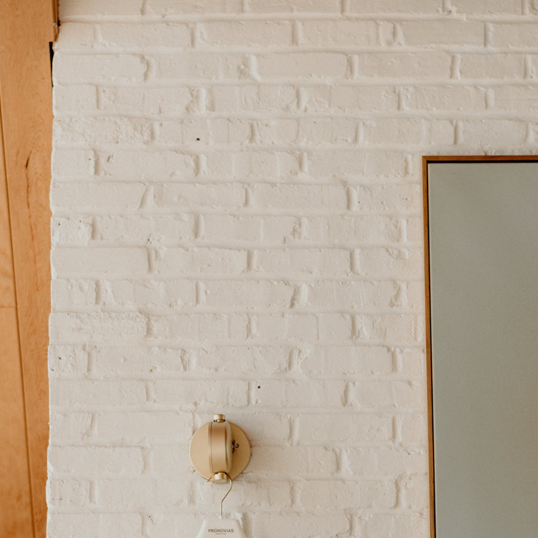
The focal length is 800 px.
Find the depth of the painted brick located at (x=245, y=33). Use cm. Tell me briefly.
The distance between the lens and the painted brick located at (x=245, y=33) is 207.5 cm.
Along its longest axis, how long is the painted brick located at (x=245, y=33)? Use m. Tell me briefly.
Measured end to end, the painted brick located at (x=245, y=33) is approximately 0.244 m.
